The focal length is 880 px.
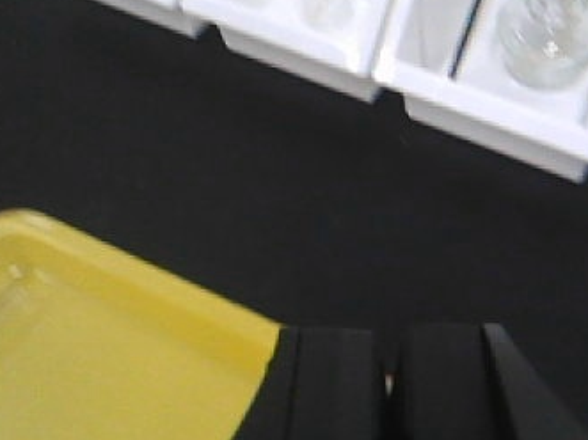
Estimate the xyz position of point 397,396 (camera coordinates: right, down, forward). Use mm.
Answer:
(12, 20, 102)

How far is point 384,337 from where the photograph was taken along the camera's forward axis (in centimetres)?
51.1

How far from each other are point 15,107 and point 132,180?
12.5 centimetres

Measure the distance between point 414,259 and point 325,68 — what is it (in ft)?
0.537

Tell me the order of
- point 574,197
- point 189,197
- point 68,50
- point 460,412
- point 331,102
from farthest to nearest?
1. point 68,50
2. point 331,102
3. point 189,197
4. point 574,197
5. point 460,412

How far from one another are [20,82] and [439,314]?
373 mm

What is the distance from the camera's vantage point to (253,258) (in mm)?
558

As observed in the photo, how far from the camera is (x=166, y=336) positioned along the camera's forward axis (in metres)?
0.529

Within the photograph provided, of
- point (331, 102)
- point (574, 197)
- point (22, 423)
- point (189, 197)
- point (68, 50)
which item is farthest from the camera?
point (68, 50)

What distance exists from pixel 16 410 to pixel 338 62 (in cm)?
28.1

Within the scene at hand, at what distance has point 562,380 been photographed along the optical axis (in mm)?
482

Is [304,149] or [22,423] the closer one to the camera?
[22,423]

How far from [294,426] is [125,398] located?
434 mm

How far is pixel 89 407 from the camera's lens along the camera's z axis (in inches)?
20.20

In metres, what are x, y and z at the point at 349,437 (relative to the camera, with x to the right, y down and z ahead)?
(0.006, 0.022, 0.092)

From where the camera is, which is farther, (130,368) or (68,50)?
(68,50)

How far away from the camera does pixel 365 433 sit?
0.305 ft

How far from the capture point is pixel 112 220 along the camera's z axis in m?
0.590

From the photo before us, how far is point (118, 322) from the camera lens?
0.541m

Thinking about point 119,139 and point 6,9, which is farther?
point 6,9

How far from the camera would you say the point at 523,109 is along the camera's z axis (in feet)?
1.699

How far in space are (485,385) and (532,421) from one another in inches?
0.43

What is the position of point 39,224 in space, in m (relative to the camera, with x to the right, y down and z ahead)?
(-0.153, 0.002, 0.556)
